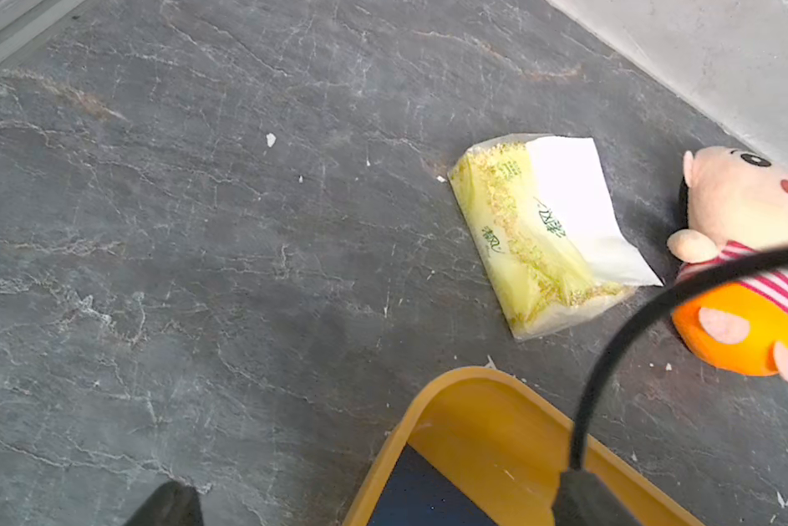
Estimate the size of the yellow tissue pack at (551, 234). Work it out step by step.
Real size: about 12.8 cm
Edges: (505, 137), (591, 317)
Apparent size = sqrt((591 - 505)^2 + (317 - 137)^2) = 199 px
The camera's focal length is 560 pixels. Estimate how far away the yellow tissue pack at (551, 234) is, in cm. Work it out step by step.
Depth = focal length * real size / apparent size = 560 * 12.8 / 199 = 36.0 cm
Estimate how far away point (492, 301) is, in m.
0.392
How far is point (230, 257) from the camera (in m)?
0.339
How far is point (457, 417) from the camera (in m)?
0.312
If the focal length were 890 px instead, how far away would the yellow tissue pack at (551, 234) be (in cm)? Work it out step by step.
Depth = focal length * real size / apparent size = 890 * 12.8 / 199 = 57.2 cm
